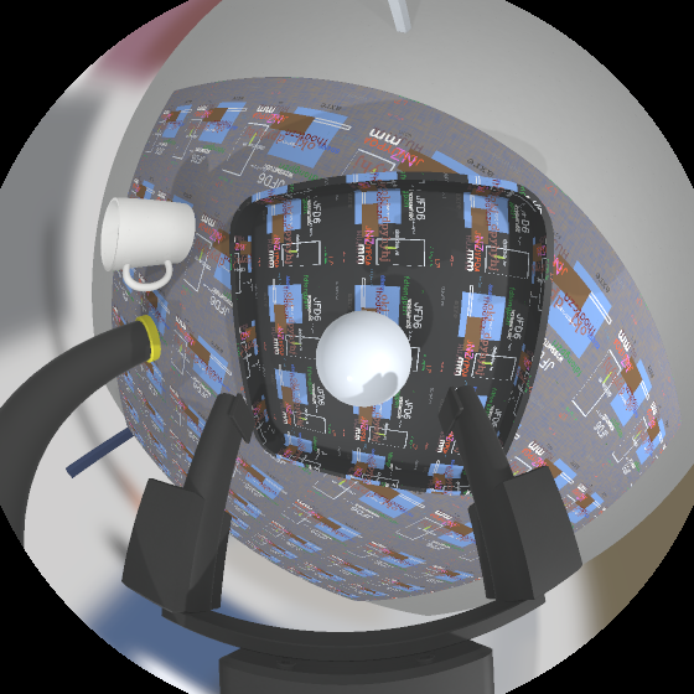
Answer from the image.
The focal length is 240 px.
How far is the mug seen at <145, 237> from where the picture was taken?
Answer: 0.177 m
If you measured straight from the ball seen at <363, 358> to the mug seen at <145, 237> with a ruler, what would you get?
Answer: 0.271 m
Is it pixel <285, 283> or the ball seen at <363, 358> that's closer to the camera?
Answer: the ball seen at <363, 358>
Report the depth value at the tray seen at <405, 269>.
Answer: 0.184 m
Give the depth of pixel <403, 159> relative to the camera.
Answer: 0.155 m
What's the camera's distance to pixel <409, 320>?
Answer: 0.196 m
